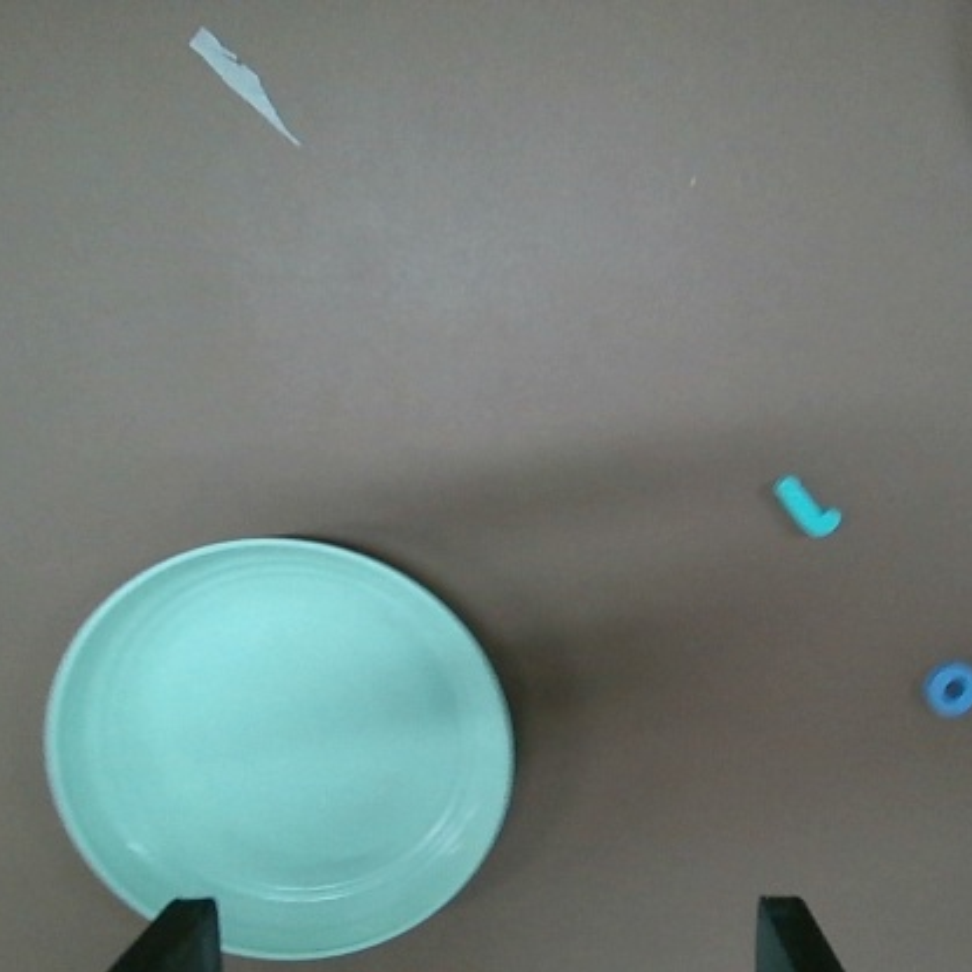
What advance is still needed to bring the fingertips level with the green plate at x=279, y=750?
24.6 cm
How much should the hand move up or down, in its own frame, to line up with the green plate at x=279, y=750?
4.1 cm down
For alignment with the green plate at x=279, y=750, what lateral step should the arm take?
11.2 cm to the left
